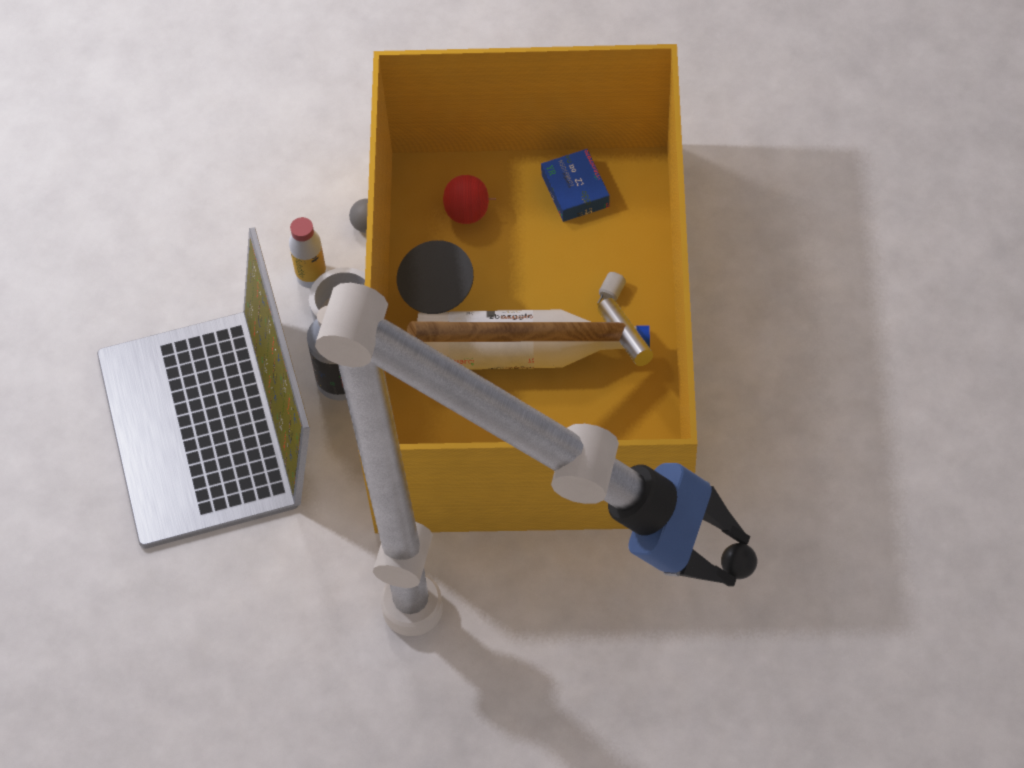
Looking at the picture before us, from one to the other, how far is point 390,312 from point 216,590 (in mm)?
455

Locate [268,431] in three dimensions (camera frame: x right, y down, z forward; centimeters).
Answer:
(-31.6, 6.2, 285.9)

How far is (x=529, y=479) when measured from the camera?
8.752ft

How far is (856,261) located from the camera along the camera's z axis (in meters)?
2.975

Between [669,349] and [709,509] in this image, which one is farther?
[669,349]

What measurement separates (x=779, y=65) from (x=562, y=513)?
2.632 feet

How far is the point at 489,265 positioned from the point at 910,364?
1.897ft

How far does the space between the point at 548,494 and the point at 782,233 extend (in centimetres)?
55.8

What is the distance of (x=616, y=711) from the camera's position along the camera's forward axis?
104.72 inches

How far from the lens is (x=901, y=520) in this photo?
2776 millimetres

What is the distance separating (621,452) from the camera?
2.609 meters

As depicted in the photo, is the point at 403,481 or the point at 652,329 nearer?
the point at 403,481

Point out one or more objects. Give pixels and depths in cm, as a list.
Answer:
- hammer [543, 332]: 277.7 cm
- bottle [306, 252]: 291.2 cm

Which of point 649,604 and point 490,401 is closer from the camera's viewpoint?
point 490,401

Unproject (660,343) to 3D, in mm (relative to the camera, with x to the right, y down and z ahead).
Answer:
(197, -54, 2917)

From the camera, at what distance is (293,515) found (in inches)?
110.62

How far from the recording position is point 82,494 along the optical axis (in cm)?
283.6

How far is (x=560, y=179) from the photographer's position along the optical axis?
9.913 ft
